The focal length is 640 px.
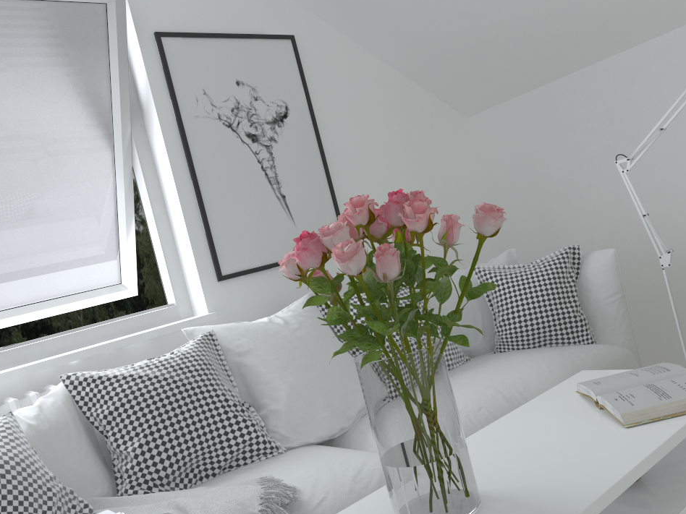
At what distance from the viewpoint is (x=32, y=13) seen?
7.62 feet

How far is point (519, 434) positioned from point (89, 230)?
2.04m

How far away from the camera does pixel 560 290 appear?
2.61 metres

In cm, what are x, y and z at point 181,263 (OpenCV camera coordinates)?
(-68, 3, 272)

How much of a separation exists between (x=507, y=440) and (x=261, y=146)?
186 cm

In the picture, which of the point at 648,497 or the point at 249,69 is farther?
the point at 249,69

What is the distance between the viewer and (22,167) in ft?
8.15

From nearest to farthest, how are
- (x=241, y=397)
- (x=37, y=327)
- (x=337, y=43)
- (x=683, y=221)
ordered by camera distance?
1. (x=241, y=397)
2. (x=683, y=221)
3. (x=337, y=43)
4. (x=37, y=327)

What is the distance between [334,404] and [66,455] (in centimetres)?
84

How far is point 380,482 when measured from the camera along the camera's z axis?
5.65ft

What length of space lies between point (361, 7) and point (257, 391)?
1.96m

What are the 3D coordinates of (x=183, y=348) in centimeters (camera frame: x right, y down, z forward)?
(-54, 31, 216)

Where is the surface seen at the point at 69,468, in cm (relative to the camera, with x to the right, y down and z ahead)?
(-76, 59, 178)

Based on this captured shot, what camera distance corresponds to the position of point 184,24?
2763 mm

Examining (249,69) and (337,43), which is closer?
(249,69)

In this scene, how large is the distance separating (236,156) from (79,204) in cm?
69

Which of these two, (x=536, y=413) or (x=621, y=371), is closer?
(x=536, y=413)

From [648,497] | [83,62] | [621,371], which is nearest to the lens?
[648,497]

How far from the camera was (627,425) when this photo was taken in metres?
1.36

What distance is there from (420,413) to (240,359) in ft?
3.97

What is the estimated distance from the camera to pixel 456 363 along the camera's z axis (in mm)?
2591

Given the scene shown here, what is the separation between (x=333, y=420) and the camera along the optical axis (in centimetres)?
216

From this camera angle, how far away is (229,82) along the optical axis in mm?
2845
